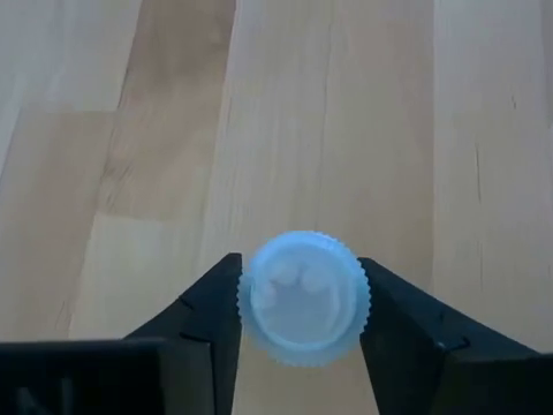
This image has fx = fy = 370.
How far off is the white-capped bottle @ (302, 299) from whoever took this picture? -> Roughly 9.0 cm.
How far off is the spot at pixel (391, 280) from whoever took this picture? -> Roughly 8.6 cm.
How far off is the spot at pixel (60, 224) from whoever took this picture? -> Roughly 15.8 cm.
